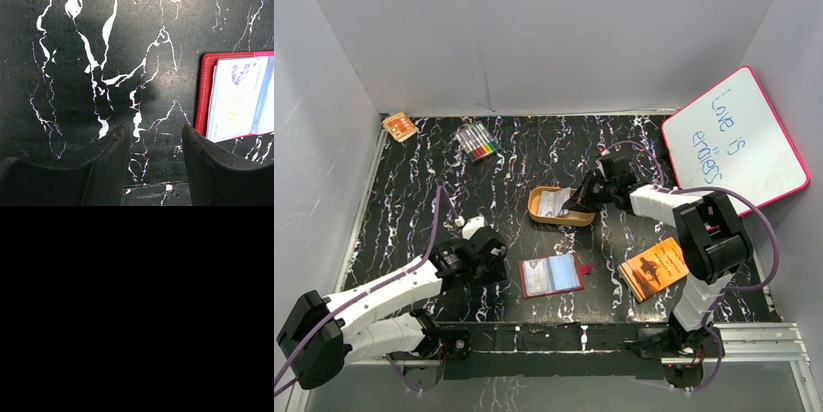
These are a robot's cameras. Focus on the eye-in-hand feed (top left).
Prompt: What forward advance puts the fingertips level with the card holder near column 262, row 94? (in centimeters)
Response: It's 5.7 centimeters.

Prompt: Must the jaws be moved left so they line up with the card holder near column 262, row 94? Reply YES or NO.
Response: NO.

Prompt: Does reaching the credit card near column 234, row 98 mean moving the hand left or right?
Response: Right.

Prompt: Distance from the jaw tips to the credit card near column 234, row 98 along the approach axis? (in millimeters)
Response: The credit card near column 234, row 98: 47 millimeters.

